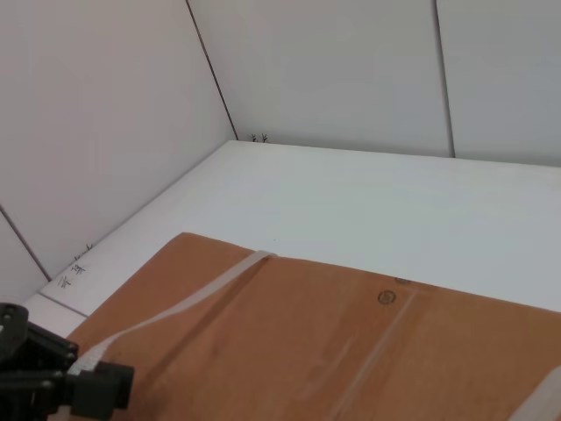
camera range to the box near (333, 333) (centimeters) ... 51
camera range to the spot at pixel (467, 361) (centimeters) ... 44
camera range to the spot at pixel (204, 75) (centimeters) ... 93
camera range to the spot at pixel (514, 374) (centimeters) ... 42
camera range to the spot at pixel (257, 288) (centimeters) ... 59
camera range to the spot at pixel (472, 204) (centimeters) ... 61
